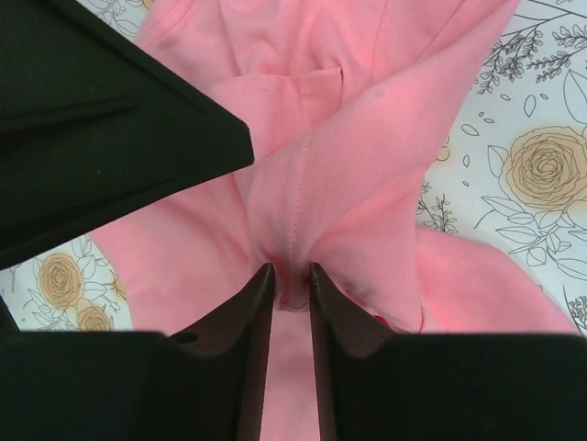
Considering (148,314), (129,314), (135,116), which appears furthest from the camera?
(129,314)

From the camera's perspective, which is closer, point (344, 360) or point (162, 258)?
point (344, 360)

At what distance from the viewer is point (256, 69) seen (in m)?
0.179

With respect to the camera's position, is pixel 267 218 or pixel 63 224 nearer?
pixel 63 224

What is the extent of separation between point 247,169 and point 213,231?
0.181 ft

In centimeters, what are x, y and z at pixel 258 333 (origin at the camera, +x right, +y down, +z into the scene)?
(-1.0, 3.1, 10.2)

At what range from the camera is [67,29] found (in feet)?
0.238

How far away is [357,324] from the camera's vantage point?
8.4 cm

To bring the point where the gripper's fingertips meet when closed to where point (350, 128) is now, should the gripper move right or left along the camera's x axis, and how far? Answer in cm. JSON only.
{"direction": "right", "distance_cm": 2.4}

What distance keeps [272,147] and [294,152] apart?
3.2 centimetres

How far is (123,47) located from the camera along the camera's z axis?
0.256ft

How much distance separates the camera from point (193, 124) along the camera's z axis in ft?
0.305

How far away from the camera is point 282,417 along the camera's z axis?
7.48 inches

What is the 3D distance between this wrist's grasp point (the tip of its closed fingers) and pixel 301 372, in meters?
0.070

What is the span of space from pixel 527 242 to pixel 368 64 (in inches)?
4.59

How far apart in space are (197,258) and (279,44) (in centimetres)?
12.1

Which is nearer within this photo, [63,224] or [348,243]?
[63,224]

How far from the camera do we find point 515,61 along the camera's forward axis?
0.554 ft

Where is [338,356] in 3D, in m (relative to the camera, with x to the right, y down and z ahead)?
(0.008, 0.024, 0.065)

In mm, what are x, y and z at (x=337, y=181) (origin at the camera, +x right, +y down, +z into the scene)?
(17, -17, 141)

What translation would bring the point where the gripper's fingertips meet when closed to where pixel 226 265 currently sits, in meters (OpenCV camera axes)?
(-0.036, 0.003, 0.048)

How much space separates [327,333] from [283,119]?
0.122 meters

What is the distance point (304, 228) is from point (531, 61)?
13.5 cm

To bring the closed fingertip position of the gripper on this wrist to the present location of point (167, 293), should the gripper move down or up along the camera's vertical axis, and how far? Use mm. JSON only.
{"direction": "down", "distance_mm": 21}

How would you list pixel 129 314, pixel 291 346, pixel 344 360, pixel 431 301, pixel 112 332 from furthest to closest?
pixel 129 314 → pixel 291 346 → pixel 431 301 → pixel 344 360 → pixel 112 332

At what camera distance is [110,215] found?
8.2cm

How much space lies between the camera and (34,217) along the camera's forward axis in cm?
7.6
